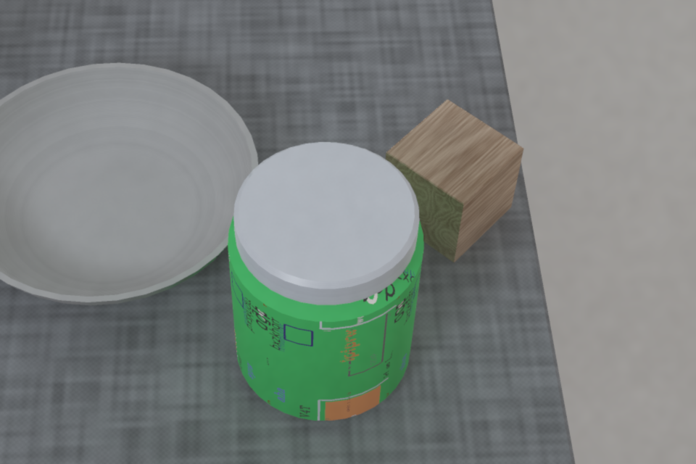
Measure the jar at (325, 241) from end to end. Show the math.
Real size ~ 12.3 cm
Endpoints: (325, 142), (325, 420)
Size in pixels = 420 - 142 = 278 px
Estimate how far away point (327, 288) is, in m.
0.48
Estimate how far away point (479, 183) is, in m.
0.58
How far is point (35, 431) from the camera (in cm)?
55.2
